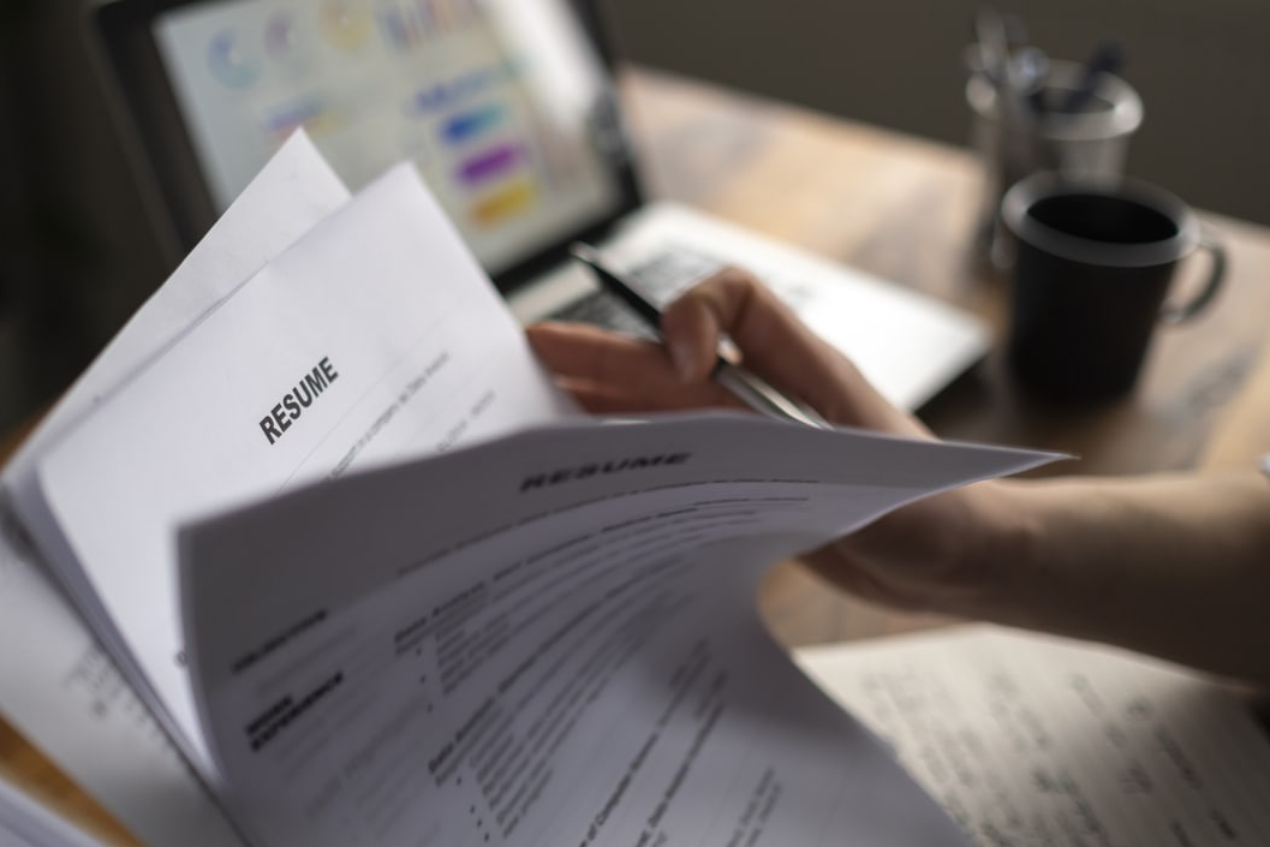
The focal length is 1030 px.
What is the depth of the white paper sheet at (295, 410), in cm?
29.0
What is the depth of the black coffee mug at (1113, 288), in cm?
64.1
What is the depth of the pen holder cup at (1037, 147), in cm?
79.5
